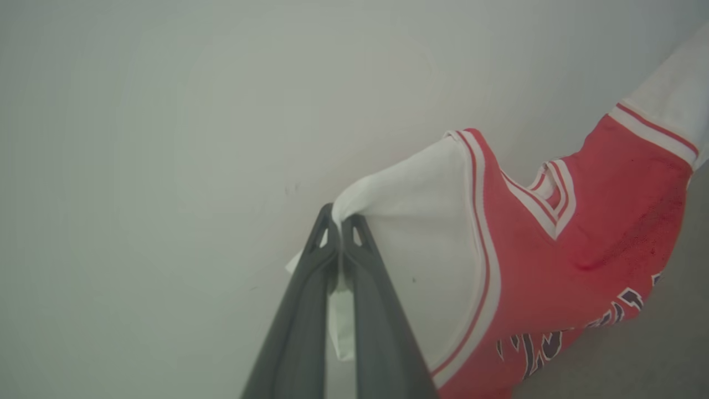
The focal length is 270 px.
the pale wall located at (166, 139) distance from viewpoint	273 mm
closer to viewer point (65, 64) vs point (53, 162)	Point (65, 64)
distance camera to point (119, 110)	254 mm
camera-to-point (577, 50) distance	350 mm
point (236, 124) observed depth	284 mm
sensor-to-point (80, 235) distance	266 mm
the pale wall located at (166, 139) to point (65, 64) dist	96 mm
